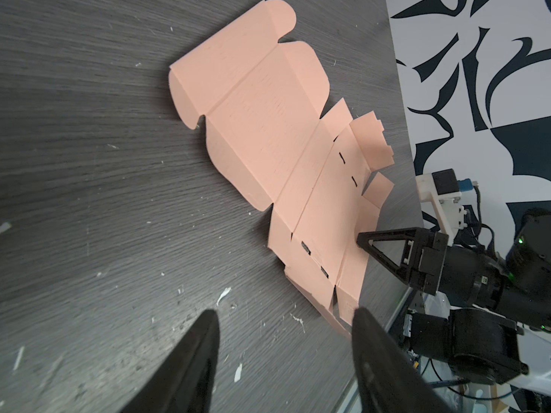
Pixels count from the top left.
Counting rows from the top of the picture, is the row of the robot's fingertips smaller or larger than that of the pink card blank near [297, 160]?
Larger
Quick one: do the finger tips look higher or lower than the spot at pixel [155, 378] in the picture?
Higher
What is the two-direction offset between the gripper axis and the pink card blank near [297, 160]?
Right by 2.0 centimeters; down by 2.4 centimeters
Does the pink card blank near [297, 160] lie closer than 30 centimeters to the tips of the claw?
Yes
